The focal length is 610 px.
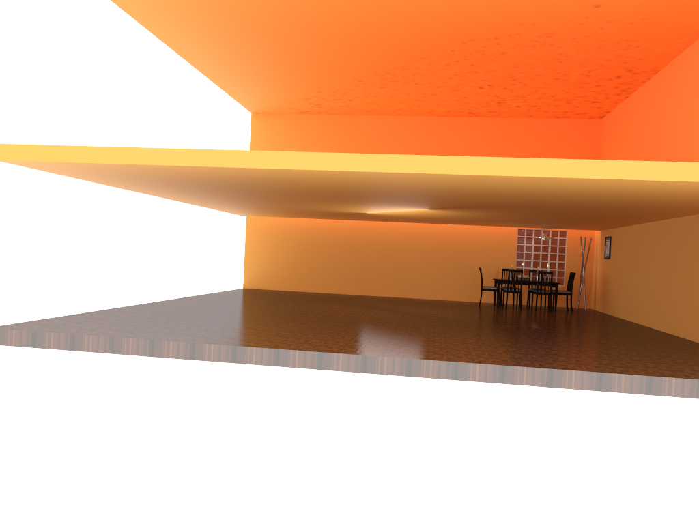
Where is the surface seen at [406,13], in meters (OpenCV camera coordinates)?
(0.76, -3.32, 8.08)

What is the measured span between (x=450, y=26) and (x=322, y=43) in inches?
81.4

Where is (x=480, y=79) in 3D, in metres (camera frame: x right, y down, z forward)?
(2.36, -3.28, 10.86)

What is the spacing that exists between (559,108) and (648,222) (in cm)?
373

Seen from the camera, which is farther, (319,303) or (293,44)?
(319,303)

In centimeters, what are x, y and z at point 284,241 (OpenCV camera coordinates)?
(-155, -49, 1436)

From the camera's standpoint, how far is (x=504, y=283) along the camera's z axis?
12308mm

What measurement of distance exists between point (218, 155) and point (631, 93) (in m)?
8.71

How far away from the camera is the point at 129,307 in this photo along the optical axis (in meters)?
8.88

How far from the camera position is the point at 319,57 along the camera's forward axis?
10.1 meters

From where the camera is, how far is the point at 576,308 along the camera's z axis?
13243 mm

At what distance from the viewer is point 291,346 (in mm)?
5935

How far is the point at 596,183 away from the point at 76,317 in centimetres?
607

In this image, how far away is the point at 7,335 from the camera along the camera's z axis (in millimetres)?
6153

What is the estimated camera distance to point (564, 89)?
11.2 m

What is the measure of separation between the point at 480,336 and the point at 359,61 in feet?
17.3

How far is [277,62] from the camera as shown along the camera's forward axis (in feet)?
34.3

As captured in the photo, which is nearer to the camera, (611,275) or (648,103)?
(648,103)

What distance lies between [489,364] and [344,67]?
677cm

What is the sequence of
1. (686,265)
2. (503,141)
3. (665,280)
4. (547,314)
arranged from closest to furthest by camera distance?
(686,265) → (665,280) → (547,314) → (503,141)

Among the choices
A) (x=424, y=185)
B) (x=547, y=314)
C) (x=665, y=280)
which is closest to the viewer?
(x=424, y=185)

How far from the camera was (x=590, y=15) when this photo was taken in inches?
309

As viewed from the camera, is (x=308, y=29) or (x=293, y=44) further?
(x=293, y=44)
